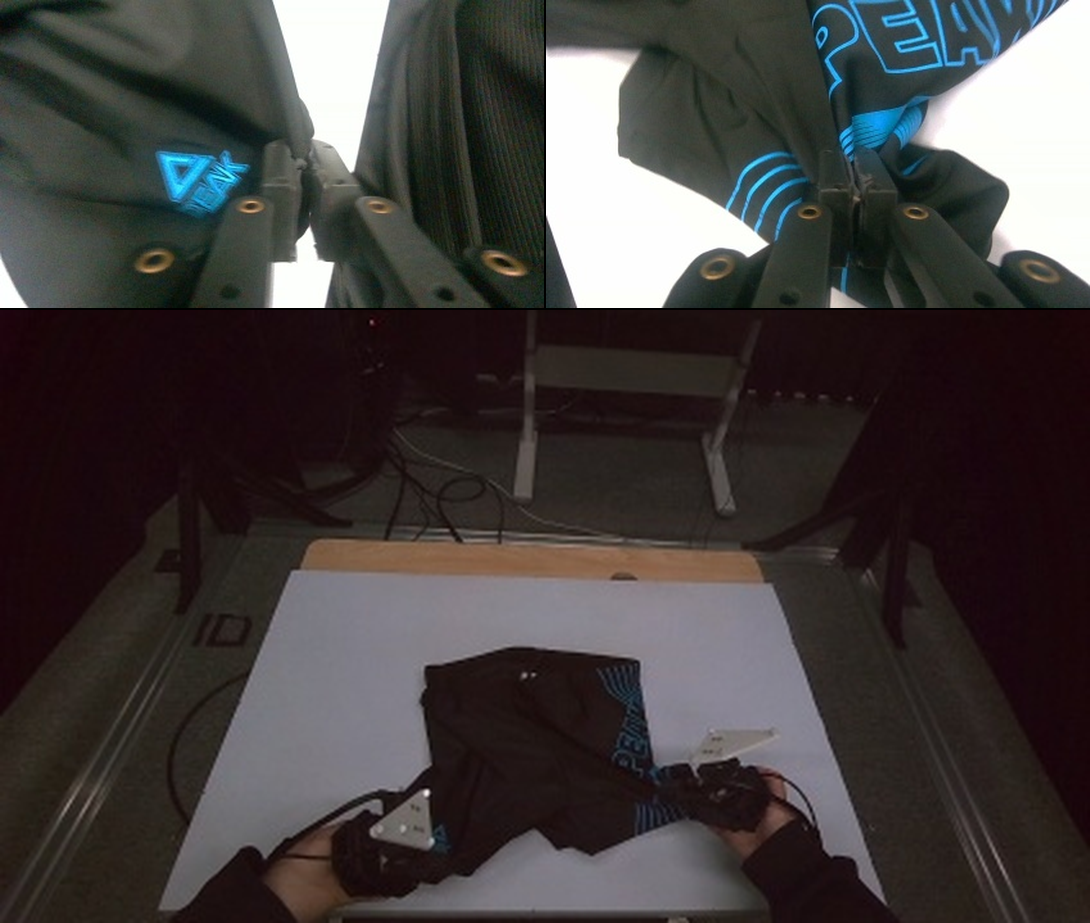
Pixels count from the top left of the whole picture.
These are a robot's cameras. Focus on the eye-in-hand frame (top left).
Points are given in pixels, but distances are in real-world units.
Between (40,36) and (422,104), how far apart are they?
0.209m

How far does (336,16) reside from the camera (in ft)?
0.581

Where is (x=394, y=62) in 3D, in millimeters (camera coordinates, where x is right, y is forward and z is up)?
(87, 198, 66)

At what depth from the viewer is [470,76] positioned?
0.558 feet

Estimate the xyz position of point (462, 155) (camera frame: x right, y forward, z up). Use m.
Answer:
(0.111, 0.161, -0.001)

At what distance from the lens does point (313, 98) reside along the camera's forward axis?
15.8 centimetres

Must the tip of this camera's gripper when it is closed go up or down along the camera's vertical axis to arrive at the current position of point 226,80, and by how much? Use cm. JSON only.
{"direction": "up", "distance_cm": 4.2}

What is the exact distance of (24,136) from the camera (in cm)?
11.1

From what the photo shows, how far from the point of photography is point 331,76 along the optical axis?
16.3cm

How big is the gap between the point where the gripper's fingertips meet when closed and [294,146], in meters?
0.011

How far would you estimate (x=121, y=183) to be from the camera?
0.383ft

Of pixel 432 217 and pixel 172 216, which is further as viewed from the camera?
pixel 432 217

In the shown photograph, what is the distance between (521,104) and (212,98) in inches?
6.56

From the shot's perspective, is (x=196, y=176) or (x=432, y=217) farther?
(x=432, y=217)

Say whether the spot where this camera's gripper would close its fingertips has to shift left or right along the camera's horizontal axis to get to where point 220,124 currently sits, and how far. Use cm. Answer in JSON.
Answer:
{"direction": "left", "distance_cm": 3.4}

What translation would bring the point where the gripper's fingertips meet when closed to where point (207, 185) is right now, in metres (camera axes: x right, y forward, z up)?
(-0.037, 0.006, -0.006)

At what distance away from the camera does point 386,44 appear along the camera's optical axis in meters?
0.199

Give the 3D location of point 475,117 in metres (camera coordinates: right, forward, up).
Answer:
(0.120, 0.163, 0.022)

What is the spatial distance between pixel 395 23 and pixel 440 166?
0.376 ft

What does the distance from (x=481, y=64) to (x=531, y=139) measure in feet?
0.169

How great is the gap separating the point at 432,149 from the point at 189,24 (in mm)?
156

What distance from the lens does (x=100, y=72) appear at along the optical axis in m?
0.123

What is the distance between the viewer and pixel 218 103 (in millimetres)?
129

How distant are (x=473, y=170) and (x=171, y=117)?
0.549 feet

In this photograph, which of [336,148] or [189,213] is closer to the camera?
[189,213]
